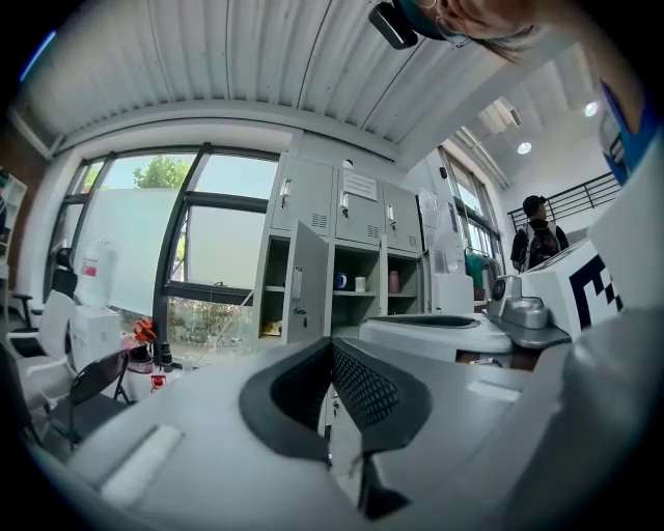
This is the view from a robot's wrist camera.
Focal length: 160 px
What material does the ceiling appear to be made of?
Corrugated metal sheeting
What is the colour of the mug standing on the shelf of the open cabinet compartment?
The mug is blue.
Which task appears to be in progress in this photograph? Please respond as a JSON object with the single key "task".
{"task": "opening or closing a locker door"}
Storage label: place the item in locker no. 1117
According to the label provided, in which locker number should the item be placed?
The item should be placed in locker no. 1117.
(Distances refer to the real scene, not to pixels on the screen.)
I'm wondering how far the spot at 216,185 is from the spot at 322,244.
Somewhere around 1532 mm.
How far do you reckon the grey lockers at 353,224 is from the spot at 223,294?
roughly 1153 mm
